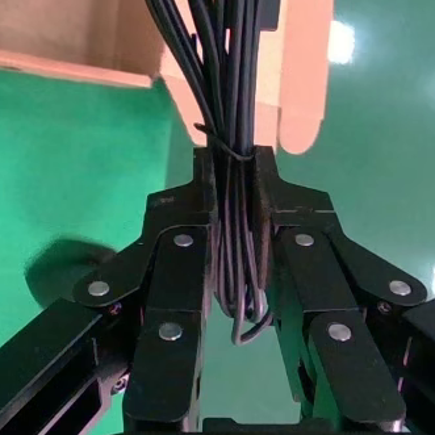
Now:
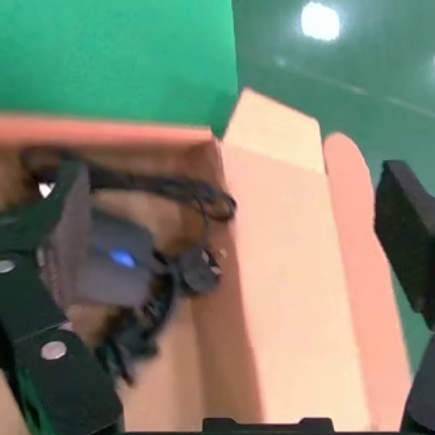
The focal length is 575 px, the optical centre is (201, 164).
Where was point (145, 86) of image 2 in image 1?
out of view
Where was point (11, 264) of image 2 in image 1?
on the gripper
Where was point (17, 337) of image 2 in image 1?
on the gripper
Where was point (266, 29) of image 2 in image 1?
out of view
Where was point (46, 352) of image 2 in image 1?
on the gripper
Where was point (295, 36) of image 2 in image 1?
out of view
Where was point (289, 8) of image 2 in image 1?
out of view
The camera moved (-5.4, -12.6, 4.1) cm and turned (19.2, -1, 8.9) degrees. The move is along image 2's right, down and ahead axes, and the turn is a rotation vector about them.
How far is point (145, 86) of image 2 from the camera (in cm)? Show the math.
Match in image 1: out of view, so can't triangulate
Estimated depth ≈ 45.0 cm
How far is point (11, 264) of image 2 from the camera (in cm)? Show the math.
Match in image 1: it moves with the camera, so can't triangulate
Estimated depth ≈ 11.1 cm
